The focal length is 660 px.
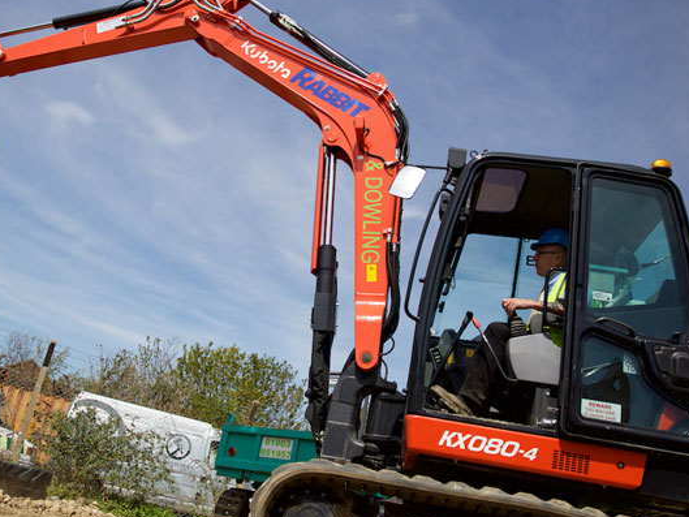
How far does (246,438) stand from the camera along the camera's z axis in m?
6.16

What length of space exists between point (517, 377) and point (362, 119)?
2.49 m

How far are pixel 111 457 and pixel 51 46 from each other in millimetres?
7150

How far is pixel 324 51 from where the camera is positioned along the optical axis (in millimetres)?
6069

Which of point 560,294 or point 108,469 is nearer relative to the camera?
point 560,294

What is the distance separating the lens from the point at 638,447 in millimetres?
4052

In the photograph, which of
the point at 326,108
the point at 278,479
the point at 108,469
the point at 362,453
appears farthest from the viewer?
the point at 108,469

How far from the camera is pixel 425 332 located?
4502 mm

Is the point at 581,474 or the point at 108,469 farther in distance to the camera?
the point at 108,469

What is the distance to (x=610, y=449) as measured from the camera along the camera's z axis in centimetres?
408

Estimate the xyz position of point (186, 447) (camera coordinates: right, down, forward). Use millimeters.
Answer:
(-3094, 3699, 13026)

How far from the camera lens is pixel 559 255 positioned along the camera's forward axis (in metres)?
4.89

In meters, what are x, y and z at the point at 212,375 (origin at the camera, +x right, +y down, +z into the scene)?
(-4.04, 3.59, 20.35)

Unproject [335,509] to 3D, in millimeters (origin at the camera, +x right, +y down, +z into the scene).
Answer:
(-57, 1541, 4121)

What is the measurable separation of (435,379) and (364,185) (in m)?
1.68

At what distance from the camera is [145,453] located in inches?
443

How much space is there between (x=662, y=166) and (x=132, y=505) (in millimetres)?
9924

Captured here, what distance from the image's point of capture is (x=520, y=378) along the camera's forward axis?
437cm

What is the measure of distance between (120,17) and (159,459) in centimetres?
809

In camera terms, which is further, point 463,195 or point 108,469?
point 108,469

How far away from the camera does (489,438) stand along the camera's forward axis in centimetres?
412

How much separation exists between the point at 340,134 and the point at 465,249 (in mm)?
1459

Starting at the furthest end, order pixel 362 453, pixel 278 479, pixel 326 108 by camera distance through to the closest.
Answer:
pixel 326 108
pixel 362 453
pixel 278 479
